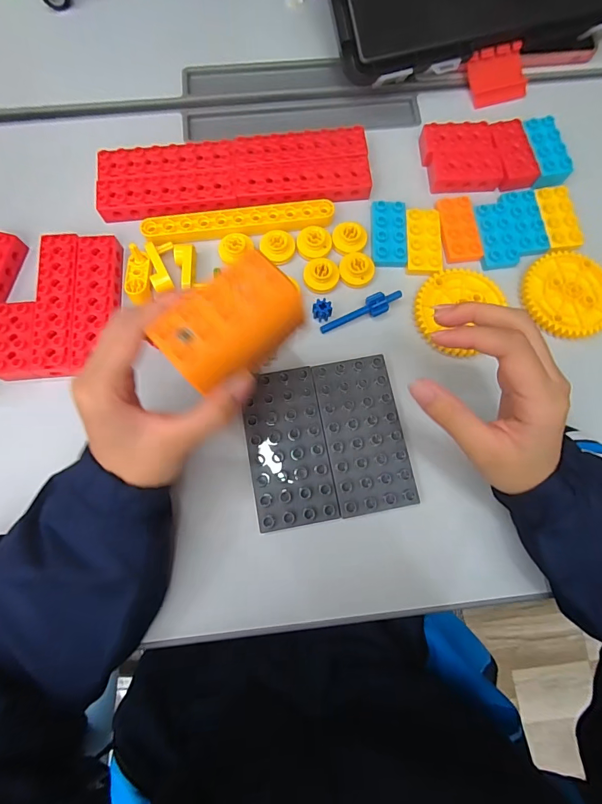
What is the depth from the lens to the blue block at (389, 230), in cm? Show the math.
Edge pixels: (388, 201), (388, 267)
Real size across the line of sight: about 6.1 cm
Size in the image = 267 - 201 = 66 px
Focal length: about 400 px
Distance = focal length * real size / size in the image = 400 * 6.1 / 66 = 37.0 cm
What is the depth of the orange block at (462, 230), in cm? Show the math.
Edge pixels: (452, 197), (466, 263)
Real size across the line of sight: about 6.2 cm
Size in the image = sqrt((466 - 452)^2 + (263 - 197)^2) = 67 px
Distance = focal length * real size / size in the image = 400 * 6.2 / 67 = 37.0 cm
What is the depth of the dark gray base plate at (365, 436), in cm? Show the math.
Edge pixels: (350, 360), (380, 512)
Real size across the line of sight: about 12.8 cm
Size in the image = sqrt((380 - 350)^2 + (512 - 360)^2) = 155 px
Distance = focal length * real size / size in the image = 400 * 12.8 / 155 = 33.0 cm
